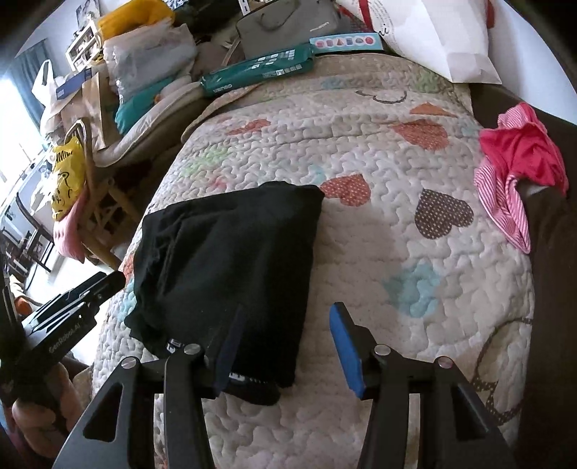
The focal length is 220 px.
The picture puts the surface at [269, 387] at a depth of 12 cm.
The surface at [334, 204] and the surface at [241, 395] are 21 cm apart.
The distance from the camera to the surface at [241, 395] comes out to 12 cm.
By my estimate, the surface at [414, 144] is 26 cm from the camera.
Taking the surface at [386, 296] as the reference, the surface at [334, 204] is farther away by 7 cm.
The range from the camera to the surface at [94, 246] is 65 cm.
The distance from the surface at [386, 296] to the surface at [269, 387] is 12 cm.
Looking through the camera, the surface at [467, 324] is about 13 cm away.
